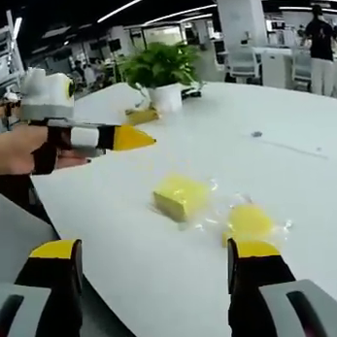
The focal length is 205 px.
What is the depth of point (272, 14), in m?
4.01
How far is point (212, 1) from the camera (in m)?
4.41
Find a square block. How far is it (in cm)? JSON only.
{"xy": [180, 197], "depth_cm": 38.7}
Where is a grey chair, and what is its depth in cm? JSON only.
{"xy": [2, 247], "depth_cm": 24.3}
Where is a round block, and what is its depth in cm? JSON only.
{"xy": [249, 221], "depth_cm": 30.4}
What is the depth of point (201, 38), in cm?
509.3
